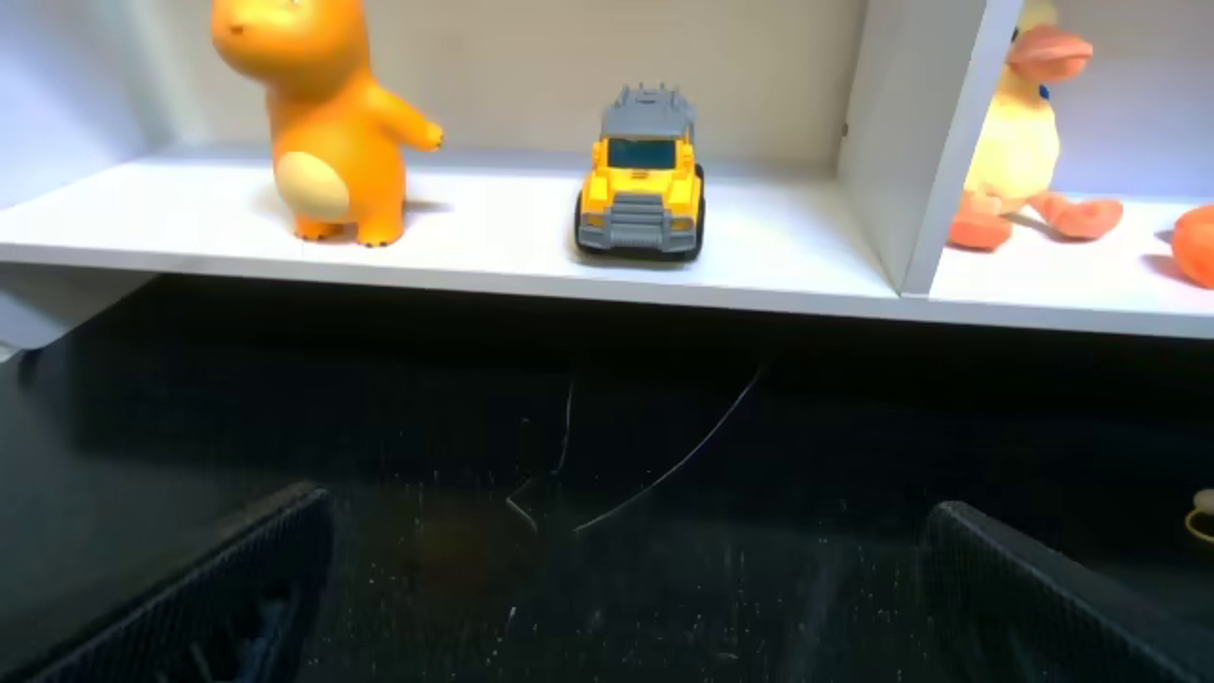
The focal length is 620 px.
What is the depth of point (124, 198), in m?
0.401
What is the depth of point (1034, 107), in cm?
31.4
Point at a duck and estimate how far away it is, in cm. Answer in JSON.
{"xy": [1010, 179], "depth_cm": 31.8}
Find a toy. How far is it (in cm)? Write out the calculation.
Pixel: (638, 211)
Endpoints: (593, 167), (703, 174)
Size in the image = √((703 − 593)² + (174 − 167)²) = 110 px
Physical size ≈ 5.4 cm
Distance from the camera = focal length × physical size / size in the image = 620 × 5.4 / 110 = 30.4 cm
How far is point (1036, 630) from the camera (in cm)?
7.2
